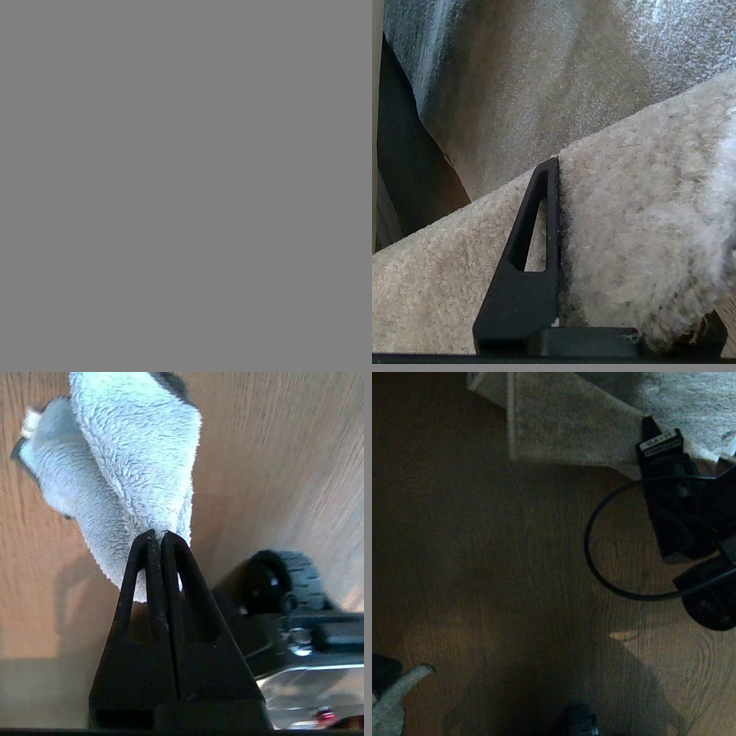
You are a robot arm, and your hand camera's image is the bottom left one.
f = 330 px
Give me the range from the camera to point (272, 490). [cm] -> Roughly 51.6cm from the viewpoint.
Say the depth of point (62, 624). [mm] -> Roughly 575mm from the viewpoint.
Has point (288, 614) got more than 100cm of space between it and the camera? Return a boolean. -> False
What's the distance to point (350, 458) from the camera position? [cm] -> Somewhere near 52.0cm.
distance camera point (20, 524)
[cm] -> That's 43.5cm.
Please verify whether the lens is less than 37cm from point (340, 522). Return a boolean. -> False
